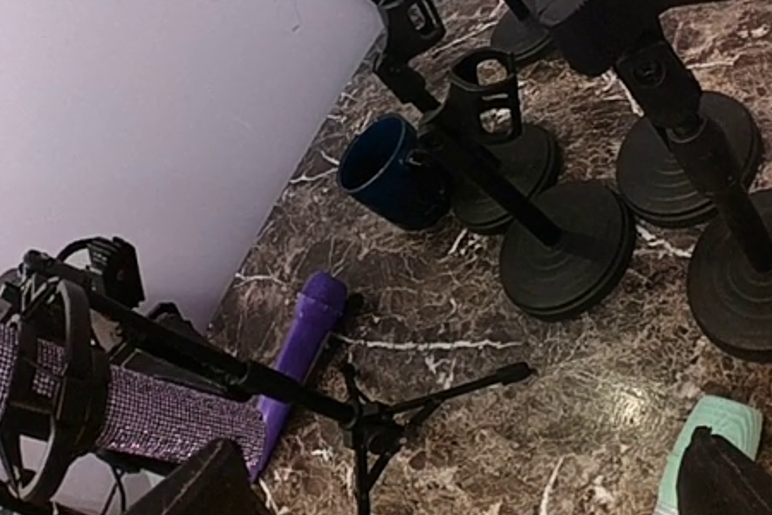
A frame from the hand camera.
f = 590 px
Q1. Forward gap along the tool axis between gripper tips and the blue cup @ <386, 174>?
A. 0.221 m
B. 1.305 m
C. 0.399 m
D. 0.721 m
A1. C

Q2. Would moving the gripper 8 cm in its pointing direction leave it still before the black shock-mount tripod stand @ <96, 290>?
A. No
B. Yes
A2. B

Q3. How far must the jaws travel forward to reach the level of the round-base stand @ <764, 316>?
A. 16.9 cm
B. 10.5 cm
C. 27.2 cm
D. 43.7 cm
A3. A

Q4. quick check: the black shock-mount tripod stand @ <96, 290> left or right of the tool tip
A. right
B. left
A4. B

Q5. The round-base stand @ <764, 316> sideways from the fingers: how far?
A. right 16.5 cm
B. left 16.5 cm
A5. A

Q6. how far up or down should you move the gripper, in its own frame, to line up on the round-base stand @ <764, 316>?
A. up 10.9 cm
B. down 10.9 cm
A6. B

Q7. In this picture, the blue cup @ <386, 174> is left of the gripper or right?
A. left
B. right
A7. A

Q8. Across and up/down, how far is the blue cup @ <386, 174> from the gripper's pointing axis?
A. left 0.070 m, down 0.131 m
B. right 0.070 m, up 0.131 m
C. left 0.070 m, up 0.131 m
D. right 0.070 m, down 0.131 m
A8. A

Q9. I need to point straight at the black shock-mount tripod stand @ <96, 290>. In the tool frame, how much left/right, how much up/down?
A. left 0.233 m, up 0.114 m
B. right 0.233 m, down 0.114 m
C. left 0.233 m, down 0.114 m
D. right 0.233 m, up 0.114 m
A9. C

